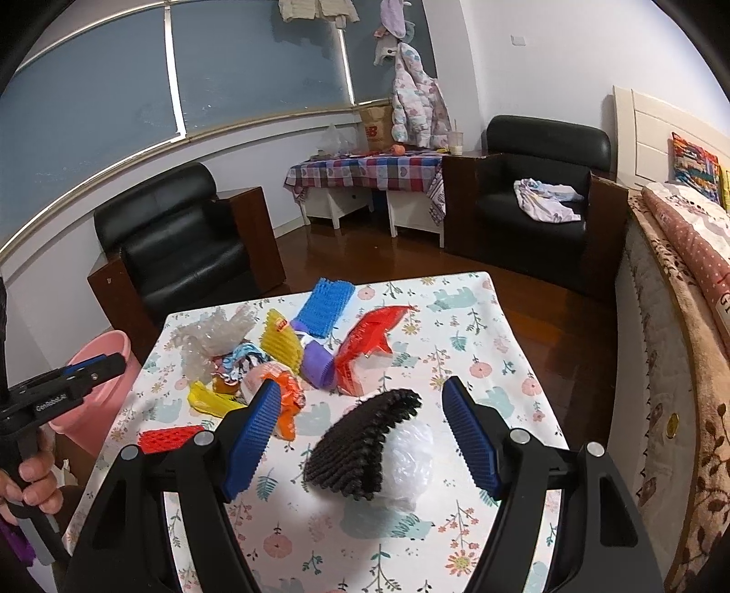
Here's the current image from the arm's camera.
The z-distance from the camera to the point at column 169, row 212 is 1268 mm.
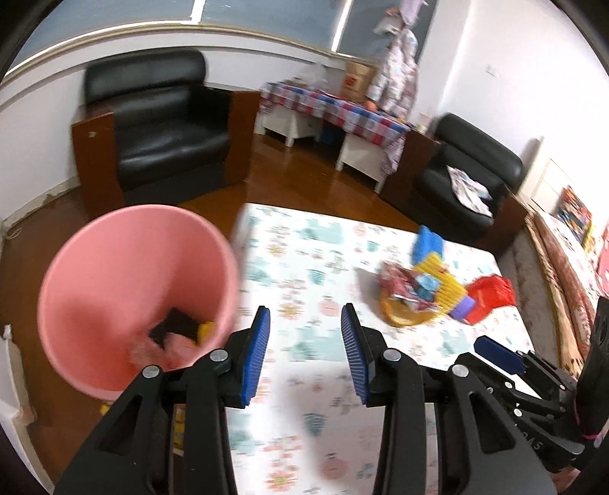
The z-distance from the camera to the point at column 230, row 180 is 1205 mm.
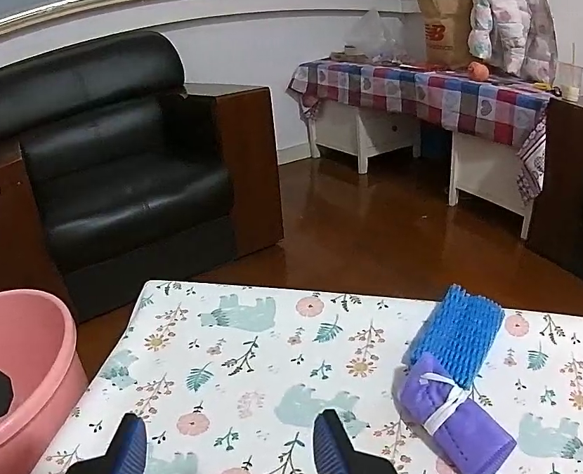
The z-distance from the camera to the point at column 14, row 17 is 1279 mm.
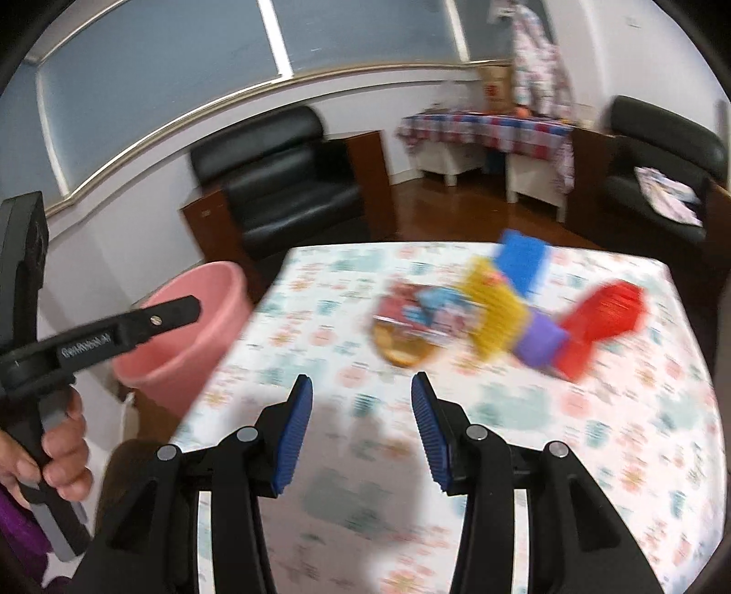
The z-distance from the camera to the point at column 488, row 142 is 1293 mm.
